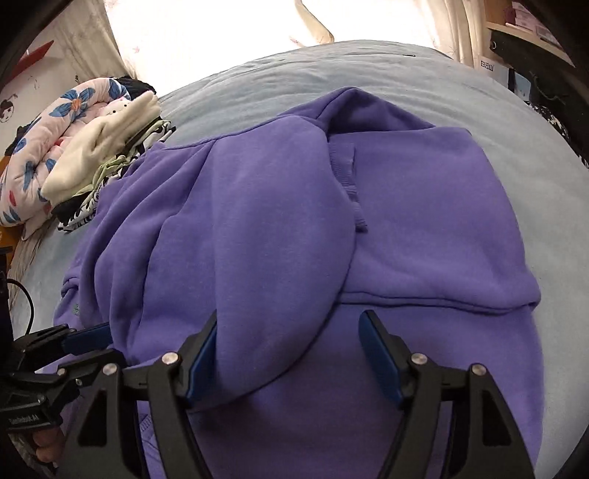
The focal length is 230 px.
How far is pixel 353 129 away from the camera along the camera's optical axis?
195 mm

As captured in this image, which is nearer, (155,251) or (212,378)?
(212,378)

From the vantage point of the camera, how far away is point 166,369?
0.064 metres

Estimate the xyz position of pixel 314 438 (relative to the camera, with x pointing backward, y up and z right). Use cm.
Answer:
(-8.2, -9.0, 0.9)

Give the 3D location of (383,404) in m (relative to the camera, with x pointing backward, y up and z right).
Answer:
(-0.086, -0.073, 0.042)

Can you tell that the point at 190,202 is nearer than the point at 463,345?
No

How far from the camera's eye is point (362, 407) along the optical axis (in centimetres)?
8.7

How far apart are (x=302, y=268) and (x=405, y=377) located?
72mm

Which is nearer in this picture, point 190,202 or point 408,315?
point 408,315

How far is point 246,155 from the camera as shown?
0.510 ft

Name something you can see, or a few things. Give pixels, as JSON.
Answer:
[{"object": "floral quilt", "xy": [41, 147]}]

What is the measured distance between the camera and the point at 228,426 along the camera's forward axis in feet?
0.301

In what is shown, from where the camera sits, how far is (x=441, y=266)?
4.46 inches

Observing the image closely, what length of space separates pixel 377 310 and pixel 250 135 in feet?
0.541

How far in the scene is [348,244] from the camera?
12.8cm

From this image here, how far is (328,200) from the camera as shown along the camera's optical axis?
0.416 feet

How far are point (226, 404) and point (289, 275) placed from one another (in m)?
0.081

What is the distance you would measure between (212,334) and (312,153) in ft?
0.404
